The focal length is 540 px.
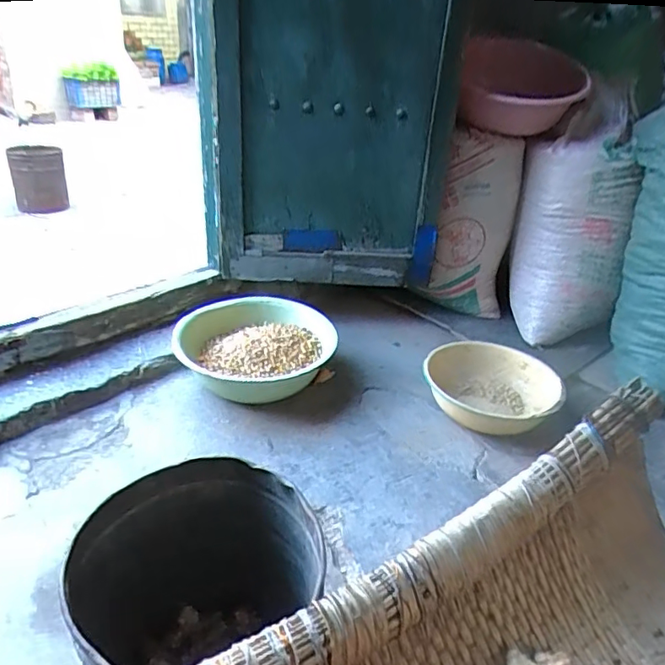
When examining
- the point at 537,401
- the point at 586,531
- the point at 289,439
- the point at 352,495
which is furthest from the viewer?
the point at 537,401

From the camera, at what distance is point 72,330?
1153 millimetres

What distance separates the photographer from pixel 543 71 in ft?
4.161

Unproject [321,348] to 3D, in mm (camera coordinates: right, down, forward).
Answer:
(-24, 35, 1216)

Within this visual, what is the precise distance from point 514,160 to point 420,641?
1205mm

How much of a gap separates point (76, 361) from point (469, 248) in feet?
3.162

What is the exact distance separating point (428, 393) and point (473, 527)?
2.724 feet

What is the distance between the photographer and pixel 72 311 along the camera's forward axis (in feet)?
3.762

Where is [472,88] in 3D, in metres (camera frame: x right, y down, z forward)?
(0.311, -0.544, 1.211)

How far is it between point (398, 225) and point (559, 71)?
51.4 centimetres

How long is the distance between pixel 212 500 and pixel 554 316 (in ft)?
3.428

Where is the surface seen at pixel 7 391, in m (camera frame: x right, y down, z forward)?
(-0.628, 0.113, 1.050)

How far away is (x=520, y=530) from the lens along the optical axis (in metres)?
0.394

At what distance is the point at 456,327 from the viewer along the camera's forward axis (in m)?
1.462

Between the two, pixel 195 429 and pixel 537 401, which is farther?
pixel 537 401

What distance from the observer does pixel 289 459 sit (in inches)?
40.32

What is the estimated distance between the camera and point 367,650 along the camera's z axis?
1.098 ft

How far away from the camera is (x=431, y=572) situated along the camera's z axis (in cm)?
36.1

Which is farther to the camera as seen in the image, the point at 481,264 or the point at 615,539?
the point at 481,264

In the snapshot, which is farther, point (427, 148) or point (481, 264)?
point (481, 264)

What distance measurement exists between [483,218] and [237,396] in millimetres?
749

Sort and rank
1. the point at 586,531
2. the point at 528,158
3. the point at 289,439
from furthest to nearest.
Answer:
1. the point at 528,158
2. the point at 289,439
3. the point at 586,531

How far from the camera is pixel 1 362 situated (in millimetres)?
1069
